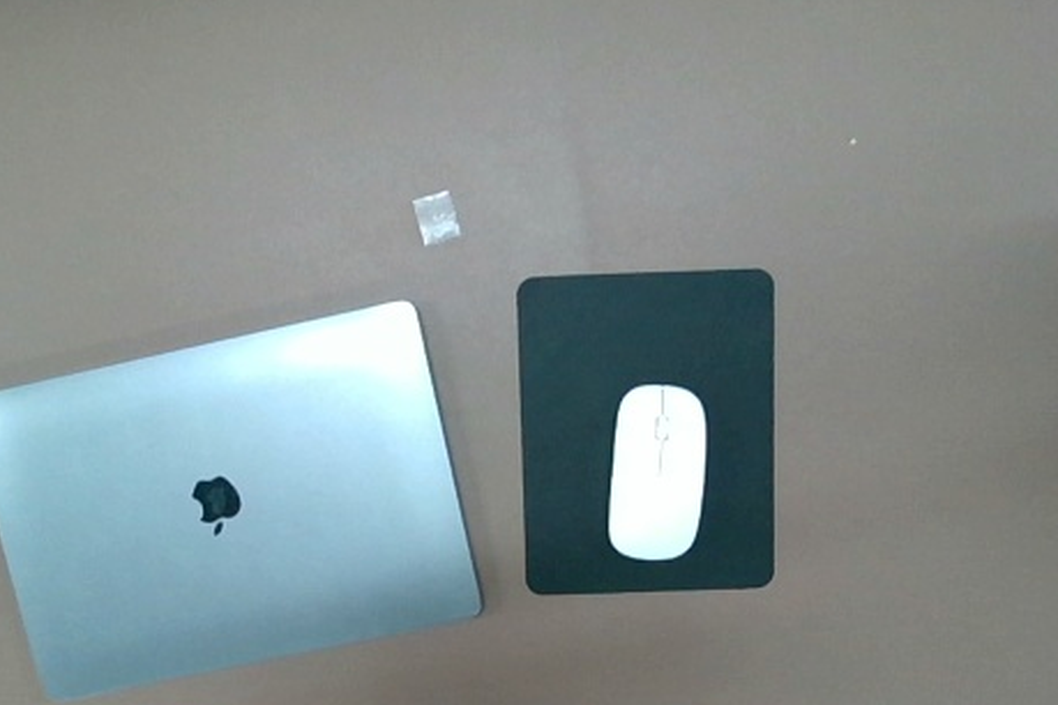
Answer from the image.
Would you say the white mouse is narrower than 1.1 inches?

no

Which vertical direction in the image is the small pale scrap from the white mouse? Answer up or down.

up

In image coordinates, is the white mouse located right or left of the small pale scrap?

right

